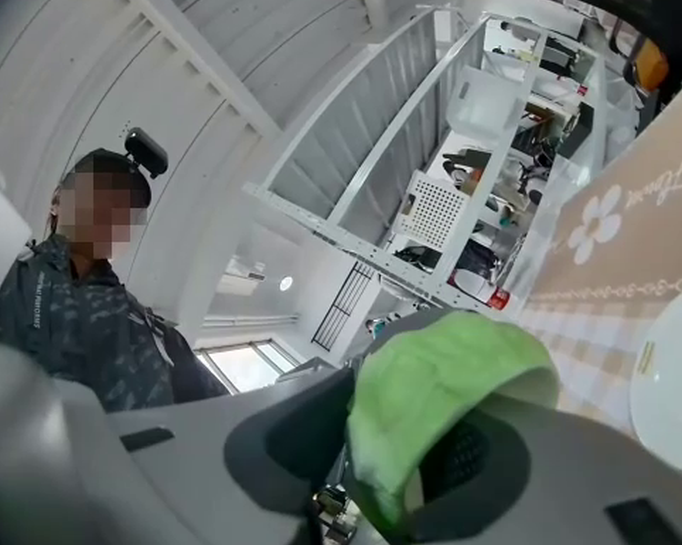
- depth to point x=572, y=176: 57.6 centimeters
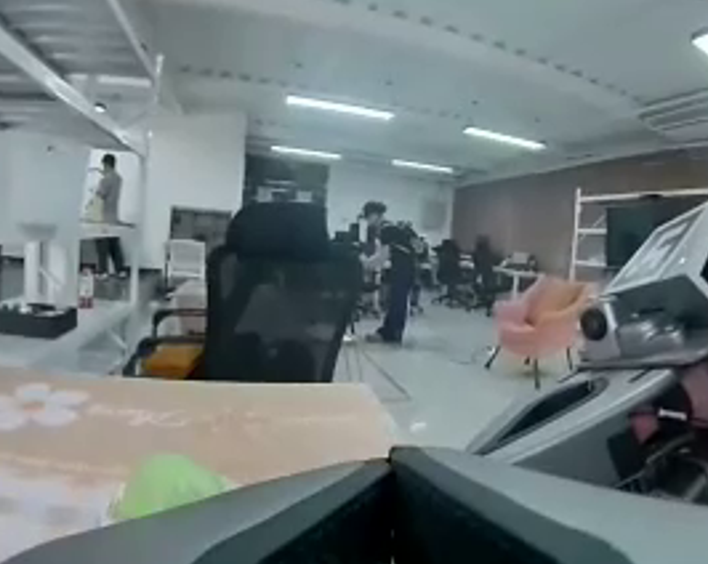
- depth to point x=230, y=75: 437.5 centimeters
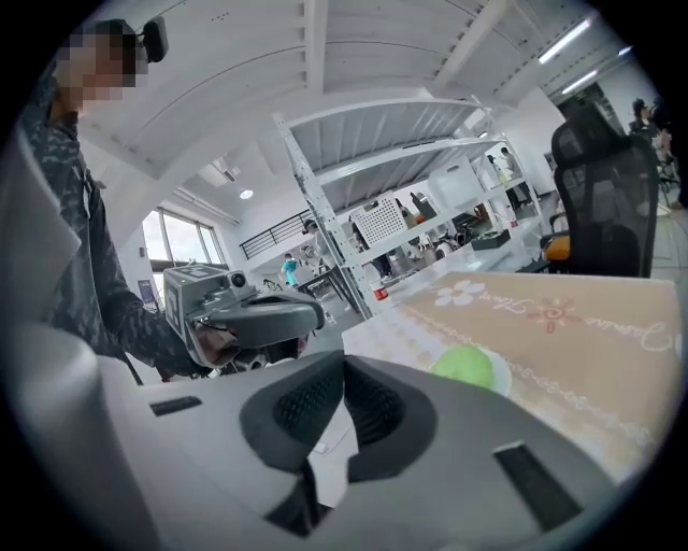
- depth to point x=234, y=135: 111.1 centimeters
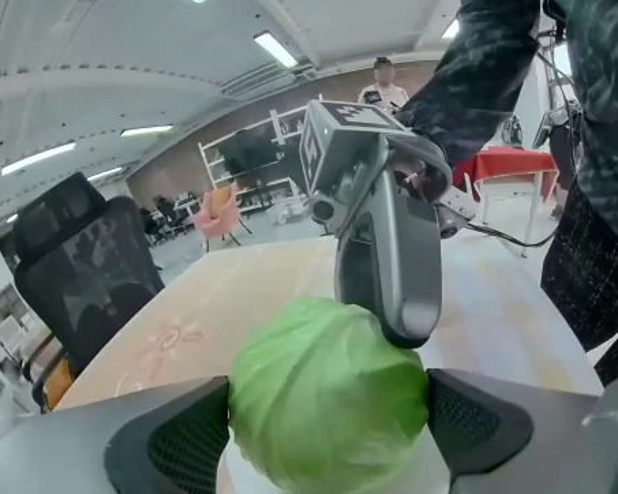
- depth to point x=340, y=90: 373.7 centimeters
